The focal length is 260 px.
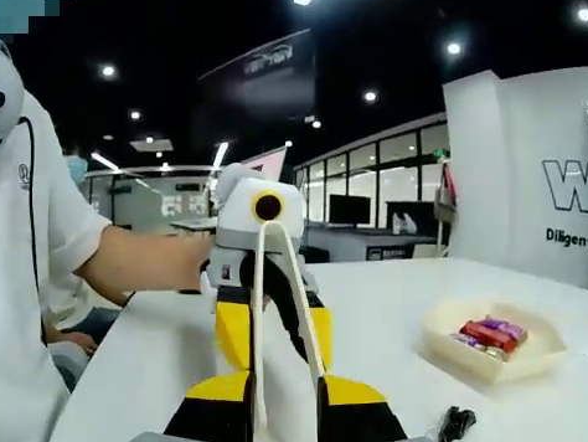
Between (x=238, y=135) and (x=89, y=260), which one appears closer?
(x=89, y=260)

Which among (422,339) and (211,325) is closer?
(422,339)

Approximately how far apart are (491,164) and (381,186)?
2452 millimetres

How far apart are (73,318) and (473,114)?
3.28 m

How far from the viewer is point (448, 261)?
0.91 meters

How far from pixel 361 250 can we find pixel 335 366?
210.1 centimetres

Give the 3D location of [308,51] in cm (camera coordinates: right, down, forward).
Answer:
(5.0, -54.2, 70.6)

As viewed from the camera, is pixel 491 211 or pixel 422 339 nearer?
pixel 422 339

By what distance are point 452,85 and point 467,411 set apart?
10.347 ft

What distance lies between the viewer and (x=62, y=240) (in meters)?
0.24

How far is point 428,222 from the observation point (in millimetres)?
2569

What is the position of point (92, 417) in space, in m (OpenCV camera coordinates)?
(-0.153, 0.142, 0.110)

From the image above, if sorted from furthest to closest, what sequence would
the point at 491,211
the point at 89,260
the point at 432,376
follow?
the point at 491,211
the point at 89,260
the point at 432,376

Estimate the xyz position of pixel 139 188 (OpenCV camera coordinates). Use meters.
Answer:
(-3.034, -0.747, 4.543)

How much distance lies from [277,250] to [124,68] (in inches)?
139.62

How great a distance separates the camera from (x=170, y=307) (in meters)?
0.38

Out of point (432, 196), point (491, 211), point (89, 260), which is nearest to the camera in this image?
point (89, 260)

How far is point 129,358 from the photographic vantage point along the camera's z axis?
0.686 ft

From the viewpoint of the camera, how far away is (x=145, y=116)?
3.63 meters

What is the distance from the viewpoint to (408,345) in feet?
0.88

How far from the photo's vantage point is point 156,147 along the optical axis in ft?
15.03

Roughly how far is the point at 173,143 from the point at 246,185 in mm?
5233

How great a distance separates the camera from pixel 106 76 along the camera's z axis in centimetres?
234.9
